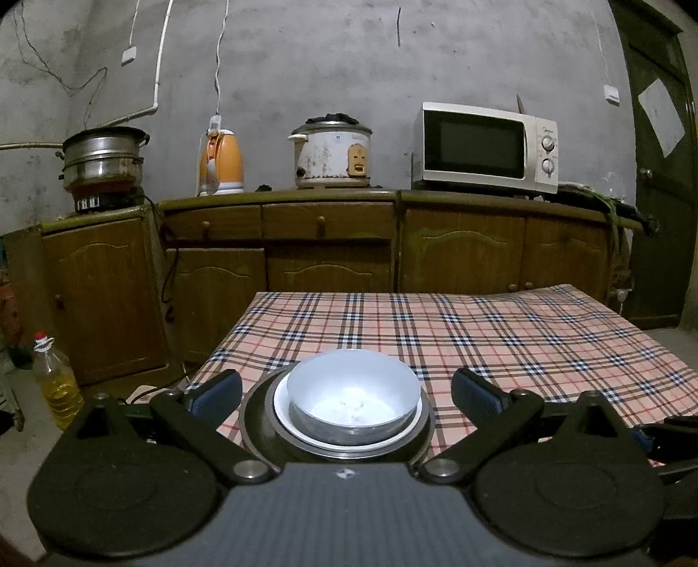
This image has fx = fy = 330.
Where in the image can you see a white bowl? (Use NOT_FOUND if it's out of view.)
Answer: (353,387)
Where along the depth axis is the rice cooker, counting from the camera? (Use NOT_FOUND if it's out of view.)
Answer: 0.95 m.
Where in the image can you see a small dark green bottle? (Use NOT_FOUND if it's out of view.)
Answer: NOT_FOUND
Quick one: depth of the spot at pixel (260,89)?
Answer: 1.18 m.
Does this frame include the microwave? Reply YES or NO.
Answer: YES.
